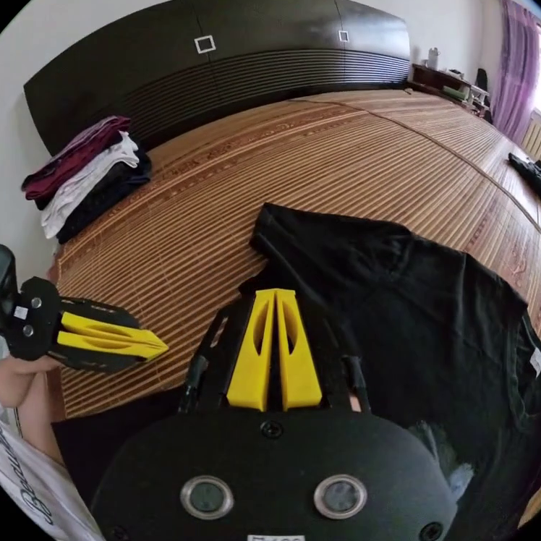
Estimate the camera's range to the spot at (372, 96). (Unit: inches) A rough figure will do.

About 31 in.

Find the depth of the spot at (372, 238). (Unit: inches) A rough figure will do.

About 12 in.

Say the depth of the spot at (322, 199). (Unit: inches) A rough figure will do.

About 15 in.

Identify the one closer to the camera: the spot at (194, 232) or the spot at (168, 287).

The spot at (168, 287).

